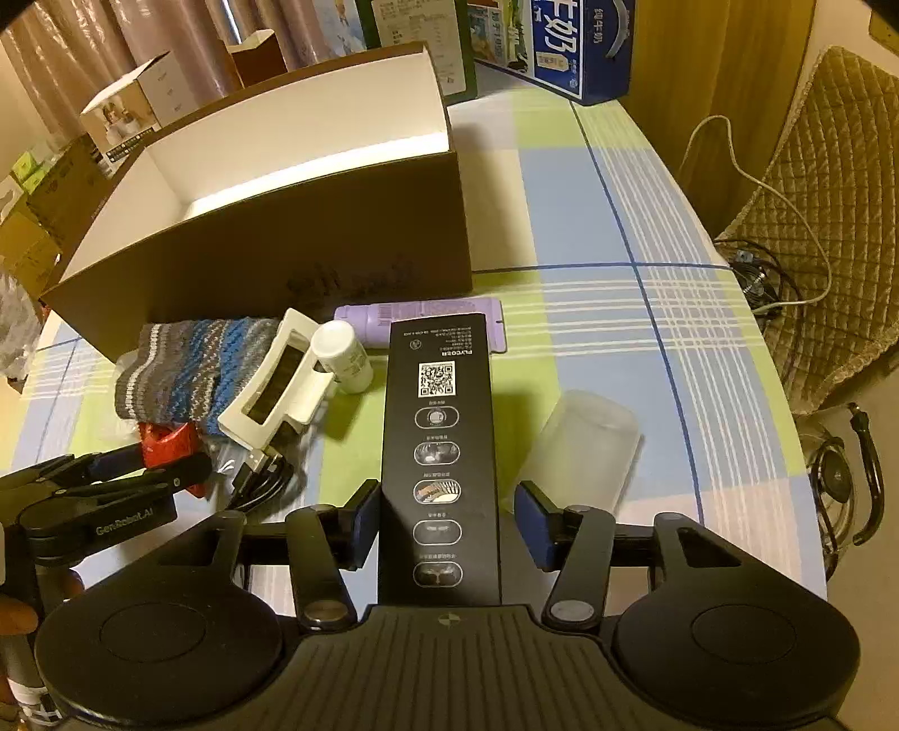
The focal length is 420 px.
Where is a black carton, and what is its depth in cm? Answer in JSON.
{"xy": [438, 554], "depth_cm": 12.3}
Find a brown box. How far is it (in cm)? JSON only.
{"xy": [310, 191], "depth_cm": 19.8}
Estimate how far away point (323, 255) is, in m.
0.241
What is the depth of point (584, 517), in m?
0.091
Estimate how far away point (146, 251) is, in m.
0.205
